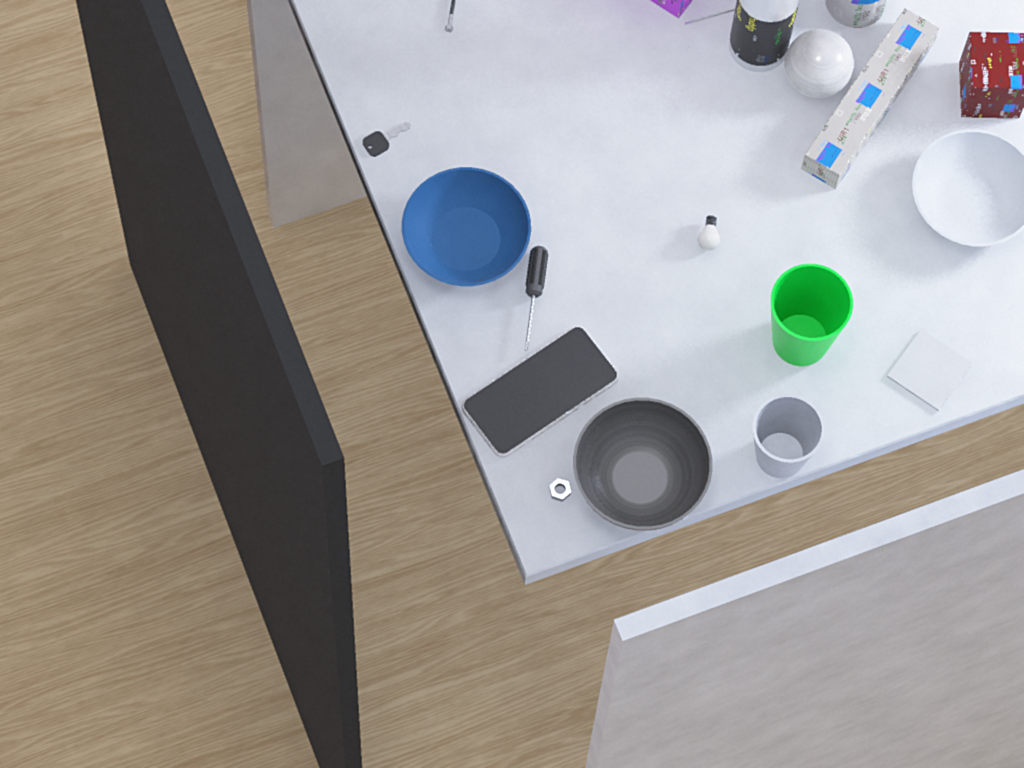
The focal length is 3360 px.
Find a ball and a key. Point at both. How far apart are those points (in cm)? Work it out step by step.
Ball: at (819, 63), depth ≈ 352.7 cm
Key: at (382, 139), depth ≈ 355.4 cm
Gap across the image ≈ 46.6 cm
Depth gap = 355.4 − 352.7 = 2.7 cm
Distance = √(gap across the image² + depth gap²) = √(46.6² + 2.7²) = 46.7 cm
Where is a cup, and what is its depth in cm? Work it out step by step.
Pixel: (786, 434)
Opposite edges: (789, 394), (789, 476)
Size in pixels = 476 − 394 = 82 px
Actual size ≈ 8.3 cm
Depth = focal length × actual size / size in pixels = 3360 × 8.3 / 82 = 340.1 cm
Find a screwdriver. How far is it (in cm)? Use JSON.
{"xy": [535, 279], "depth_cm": 348.7}
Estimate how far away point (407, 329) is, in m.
4.454
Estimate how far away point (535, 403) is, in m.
3.449
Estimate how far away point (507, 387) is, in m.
3.455
